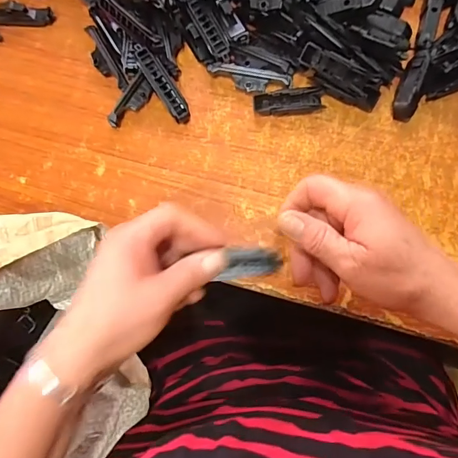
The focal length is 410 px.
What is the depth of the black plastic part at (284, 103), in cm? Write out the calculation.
Edges: (253, 105), (321, 99)
Actual size ≈ 6.6 cm
Apparent size = √((321 - 253)² + (105 - 99)²) = 68 px
Depth = focal length × actual size / apparent size = 410 × 6.6 / 68 = 39.8 cm
